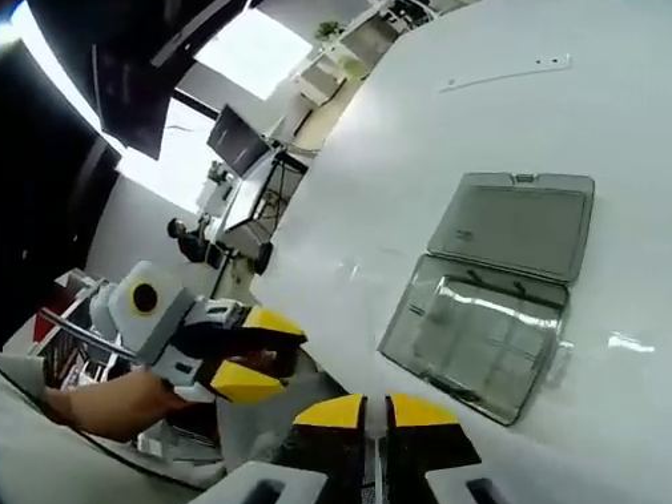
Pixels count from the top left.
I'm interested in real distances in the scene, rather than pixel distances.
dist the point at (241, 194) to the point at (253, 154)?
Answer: Roughly 0.191 m
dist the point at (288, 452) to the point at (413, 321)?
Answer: Roughly 0.258 m
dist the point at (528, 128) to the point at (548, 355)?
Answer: Roughly 0.294 m
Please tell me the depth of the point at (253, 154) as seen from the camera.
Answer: Roughly 0.943 m
